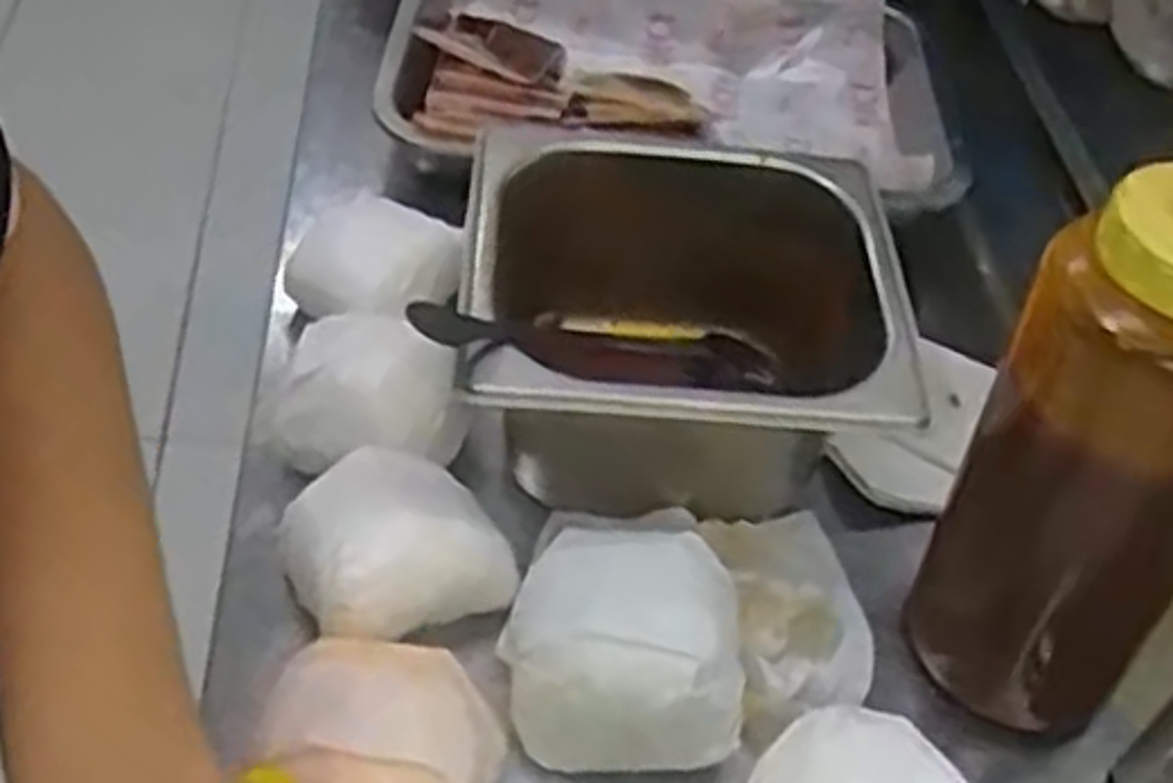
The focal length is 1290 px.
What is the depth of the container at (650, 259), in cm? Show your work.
Endpoints: (428, 327), (917, 327)
True size: about 20.5 cm
Size in pixels = 917 - 428 = 489 px
Depth = focal length * true size / size in pixels = 1290 * 20.5 / 489 = 54.1 cm
